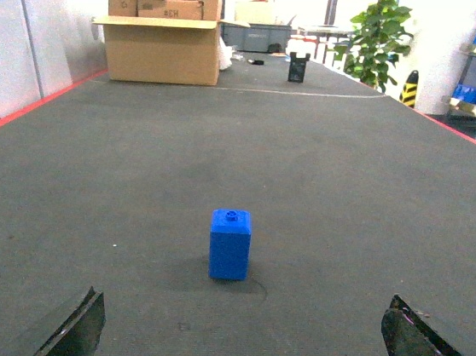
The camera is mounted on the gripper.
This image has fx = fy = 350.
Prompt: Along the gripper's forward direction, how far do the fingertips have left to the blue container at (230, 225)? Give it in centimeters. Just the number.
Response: 24.9

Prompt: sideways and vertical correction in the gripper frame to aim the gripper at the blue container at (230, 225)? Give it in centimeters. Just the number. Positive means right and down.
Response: [0.7, 13.6]

